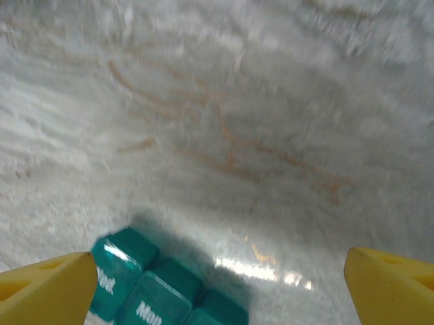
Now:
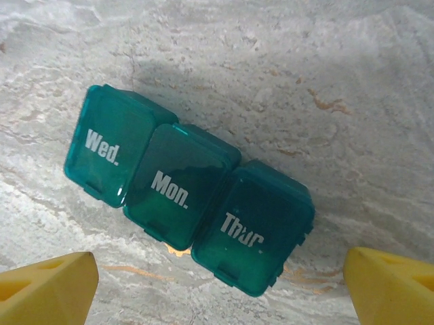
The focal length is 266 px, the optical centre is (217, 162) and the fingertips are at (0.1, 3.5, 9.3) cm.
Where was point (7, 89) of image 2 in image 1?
[27, 204]
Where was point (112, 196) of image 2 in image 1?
[105, 313]
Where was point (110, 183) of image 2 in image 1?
[105, 304]
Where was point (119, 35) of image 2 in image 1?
[121, 183]
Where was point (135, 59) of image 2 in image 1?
[132, 202]
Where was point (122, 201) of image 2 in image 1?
[113, 318]
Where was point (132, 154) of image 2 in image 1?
[124, 287]
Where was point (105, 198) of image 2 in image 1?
[99, 313]
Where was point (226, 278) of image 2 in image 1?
out of view
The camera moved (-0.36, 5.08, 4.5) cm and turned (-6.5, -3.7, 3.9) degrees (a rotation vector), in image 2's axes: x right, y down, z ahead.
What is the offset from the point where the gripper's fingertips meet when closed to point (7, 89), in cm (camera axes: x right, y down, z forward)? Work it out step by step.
In image 1: (27, 204)
Lens distortion: small
Corrected for the turn = (27, 204) rotated by (6.5, 3.7, -3.9) degrees = (56, 184)
Parallax in y = 184 − 89 = 95 px
Pixels from centre = 184 − 162 = 22 px
Depth = (focal length × move down − pixels from centre × move ahead) ÷ parallax = (266 × 5.08 − 22 × 4.5) ÷ 95 = (1351.28 − 99) ÷ 95 = 1252.28 ÷ 95 = 13.2 cm
Right of the camera ≈ -10.6 cm
Down from the camera ≈ -3.7 cm
From the fingertips = (right, down, depth) − fingertips = (-10.6, -3.7, 13.2) − (0.1, 3.5, 9.3) = (-10.7, -7.2, 3.9) cm
Is that point where the fingertips would close? no
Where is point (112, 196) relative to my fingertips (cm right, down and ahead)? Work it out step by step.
In image 1: (105, 313)
Lens distortion: small
Corrected for the turn = (105, 313) rotated by (6.5, 3.7, -3.9) degrees = (139, 279)
Parallax in y = 279 − 196 = 83 px
Pixels from centre = 279 − 162 = 117 px
Depth = (focal length × move down − pixels from centre × move ahead) ÷ parallax = (266 × 5.08 − 117 × 4.5) ÷ 83 = (1351.28 − 526.5) ÷ 83 = 824.78 ÷ 83 = 9.9 cm
Right of the camera = (x − centre x) × depth ÷ focal length = (112 − 217) × 9.9 ÷ 266 = -3.9 cm
Down from the camera = (y − centre y) × depth ÷ focal length = (196 − 162) × 9.9 ÷ 266 = 1.3 cm
From the fingertips = (right, down, depth) − fingertips = (-3.9, 1.3, 9.9) − (0.1, 3.5, 9.3) = (-4.0, -2.2, 0.6) cm
Is that point where the fingertips would close? no
